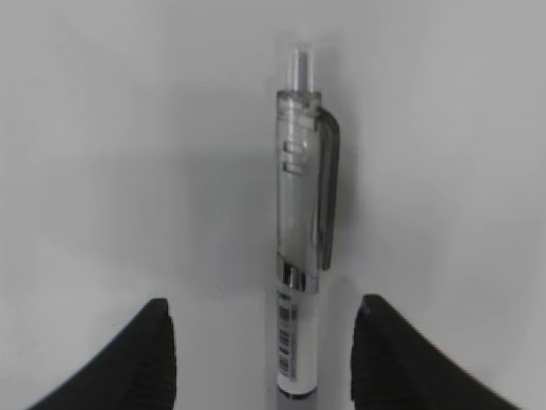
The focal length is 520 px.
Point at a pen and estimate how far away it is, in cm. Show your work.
Location: (308, 132)
Opposite edges: (307, 47), (307, 396)
Apparent size = 396 - 47 = 349 px
True size ≈ 9.6 cm
Depth = focal length · true size / apparent size = 520 · 9.6 / 349 = 14.3 cm
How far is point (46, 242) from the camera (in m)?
0.149
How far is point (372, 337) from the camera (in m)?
0.102
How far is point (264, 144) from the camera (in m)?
0.139
